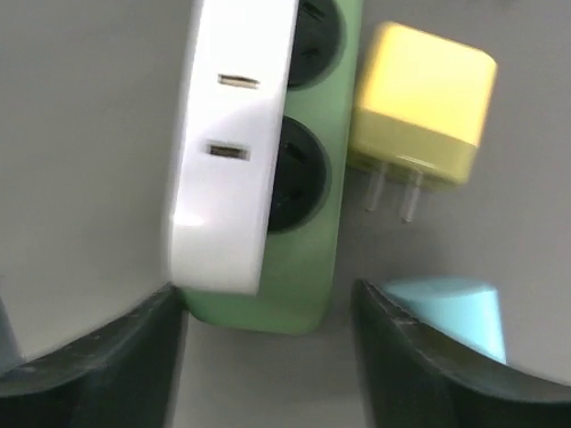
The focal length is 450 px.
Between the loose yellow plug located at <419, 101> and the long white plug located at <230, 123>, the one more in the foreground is the long white plug.
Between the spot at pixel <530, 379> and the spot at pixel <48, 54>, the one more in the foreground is the spot at pixel <530, 379>.
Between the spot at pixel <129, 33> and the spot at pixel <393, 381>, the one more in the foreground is the spot at pixel <393, 381>.
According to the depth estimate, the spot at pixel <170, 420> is 0.159 m from the camera.
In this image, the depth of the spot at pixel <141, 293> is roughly 0.162 m.
